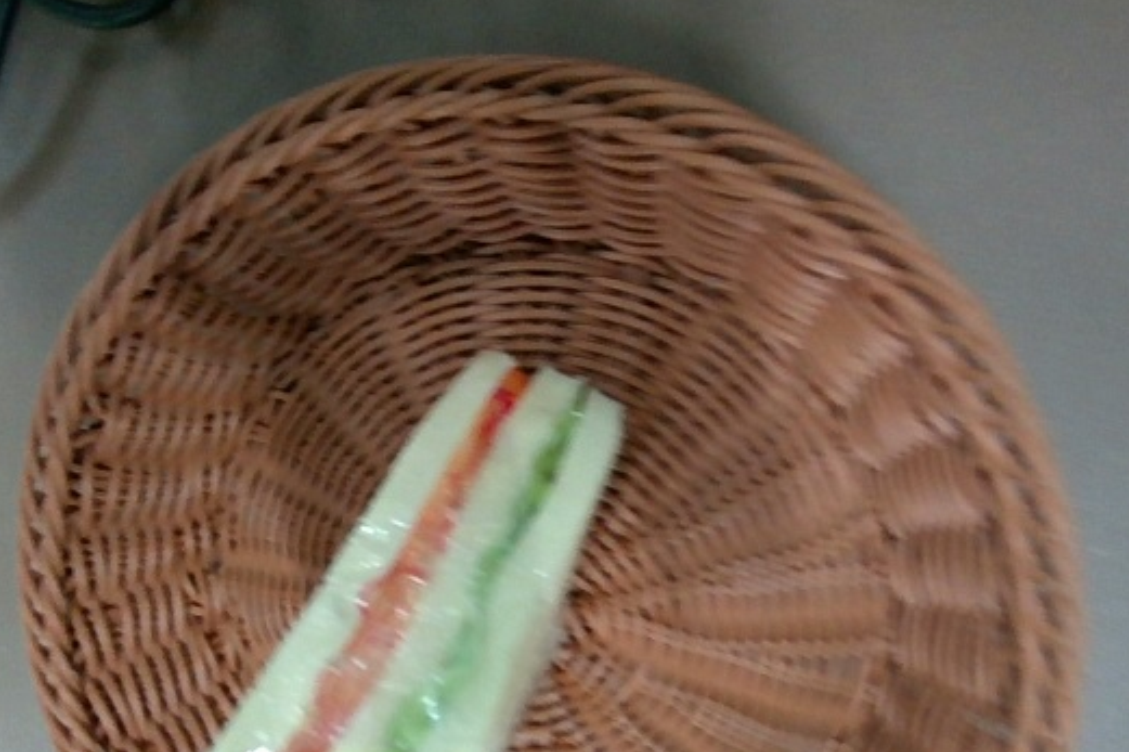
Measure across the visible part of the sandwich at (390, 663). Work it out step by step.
Actual span ~ 5.6 cm
Opposite edges: (306, 609), (508, 739)
Span in the image = sqrt((508 - 306)**2 + (739 - 609)**2) = 240 px
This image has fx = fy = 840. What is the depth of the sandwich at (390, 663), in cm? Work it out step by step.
Distance from the camera = focal length * actual span / span in the image = 840 * 5.6 / 240 = 19.6 cm
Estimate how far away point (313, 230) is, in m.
0.236
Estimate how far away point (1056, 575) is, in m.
0.202
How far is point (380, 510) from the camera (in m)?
0.208
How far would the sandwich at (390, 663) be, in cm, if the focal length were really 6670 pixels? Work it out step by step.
Distance from the camera = focal length * actual span / span in the image = 6670 * 5.6 / 240 = 155.6 cm
